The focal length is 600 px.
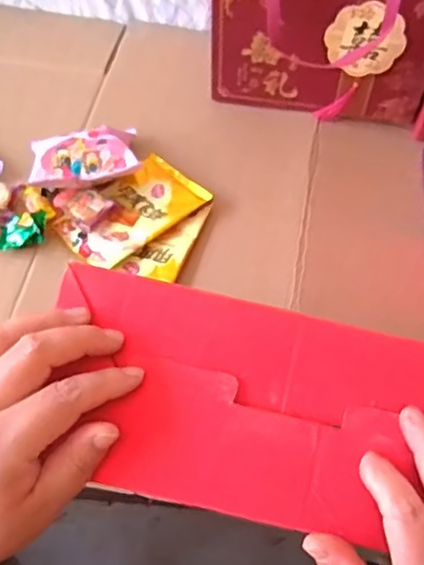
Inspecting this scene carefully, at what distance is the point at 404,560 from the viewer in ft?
0.897

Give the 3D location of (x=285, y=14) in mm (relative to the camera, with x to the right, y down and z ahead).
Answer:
(81, -288, 682)

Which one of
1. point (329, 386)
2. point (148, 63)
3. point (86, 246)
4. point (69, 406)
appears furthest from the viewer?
point (148, 63)

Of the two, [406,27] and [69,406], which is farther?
[406,27]

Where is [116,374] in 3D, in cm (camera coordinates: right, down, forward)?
(-5.1, 5.0, 31.9)

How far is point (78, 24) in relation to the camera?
0.881 m

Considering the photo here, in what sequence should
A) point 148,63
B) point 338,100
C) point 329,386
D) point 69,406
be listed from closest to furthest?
point 69,406
point 329,386
point 338,100
point 148,63

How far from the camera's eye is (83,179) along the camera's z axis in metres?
0.657

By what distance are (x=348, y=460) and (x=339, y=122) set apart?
55.9 cm

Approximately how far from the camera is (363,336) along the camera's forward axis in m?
0.345

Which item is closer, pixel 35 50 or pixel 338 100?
pixel 338 100

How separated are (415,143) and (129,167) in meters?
0.366

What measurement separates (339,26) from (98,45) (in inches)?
13.36

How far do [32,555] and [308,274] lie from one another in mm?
649

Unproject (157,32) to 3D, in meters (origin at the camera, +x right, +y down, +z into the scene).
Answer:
(-0.073, -0.338, 0.868)

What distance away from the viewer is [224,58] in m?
0.739

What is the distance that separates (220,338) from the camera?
13.50 inches

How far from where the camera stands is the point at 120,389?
320mm

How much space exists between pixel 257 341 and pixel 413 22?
19.32 inches

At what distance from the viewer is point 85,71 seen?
2.695ft

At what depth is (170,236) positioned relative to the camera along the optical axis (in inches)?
26.06

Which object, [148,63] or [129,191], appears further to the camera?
[148,63]

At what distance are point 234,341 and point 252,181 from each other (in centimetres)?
39.9
